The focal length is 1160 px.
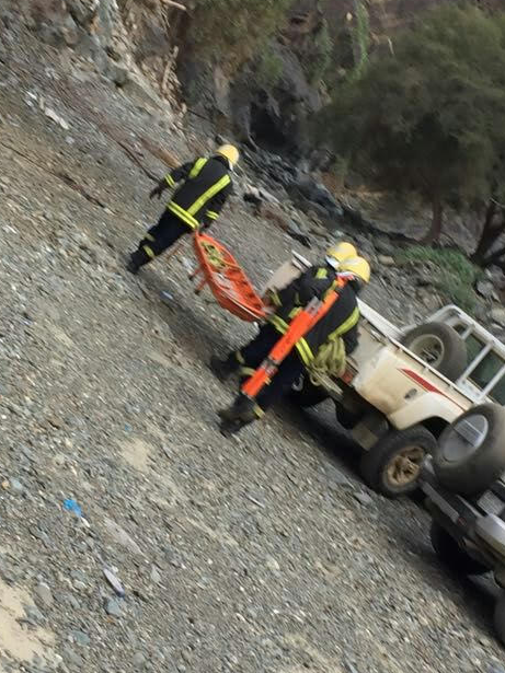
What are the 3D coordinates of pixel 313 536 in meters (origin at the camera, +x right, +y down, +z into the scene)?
(0.42, 1.37, 8.01)

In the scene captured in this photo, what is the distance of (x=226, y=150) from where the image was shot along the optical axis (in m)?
10.4

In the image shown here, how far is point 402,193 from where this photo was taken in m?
36.6

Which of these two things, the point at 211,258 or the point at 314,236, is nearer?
the point at 211,258

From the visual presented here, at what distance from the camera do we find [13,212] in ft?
32.8

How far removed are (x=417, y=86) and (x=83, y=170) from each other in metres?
21.9

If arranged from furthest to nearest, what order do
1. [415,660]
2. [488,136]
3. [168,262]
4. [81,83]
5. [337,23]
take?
1. [337,23]
2. [488,136]
3. [81,83]
4. [168,262]
5. [415,660]

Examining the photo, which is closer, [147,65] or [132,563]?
[132,563]

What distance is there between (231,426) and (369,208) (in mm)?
34514

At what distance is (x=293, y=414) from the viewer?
36.6 feet

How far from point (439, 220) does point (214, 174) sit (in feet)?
84.3

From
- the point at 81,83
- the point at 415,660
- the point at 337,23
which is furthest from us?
the point at 337,23

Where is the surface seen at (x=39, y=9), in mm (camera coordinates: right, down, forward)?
(-3527, -5435, 19071)

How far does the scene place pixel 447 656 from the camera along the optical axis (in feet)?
24.9

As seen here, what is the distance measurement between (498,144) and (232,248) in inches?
691

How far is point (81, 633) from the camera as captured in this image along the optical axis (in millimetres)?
4763

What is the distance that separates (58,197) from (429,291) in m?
16.7

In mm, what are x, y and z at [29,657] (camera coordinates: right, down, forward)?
(-824, 1183, 4338)

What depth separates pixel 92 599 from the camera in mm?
5054

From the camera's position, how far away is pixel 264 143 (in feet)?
147

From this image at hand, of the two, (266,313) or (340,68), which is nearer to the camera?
(266,313)

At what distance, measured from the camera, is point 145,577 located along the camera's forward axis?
18.3 feet

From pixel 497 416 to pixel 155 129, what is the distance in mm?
13200
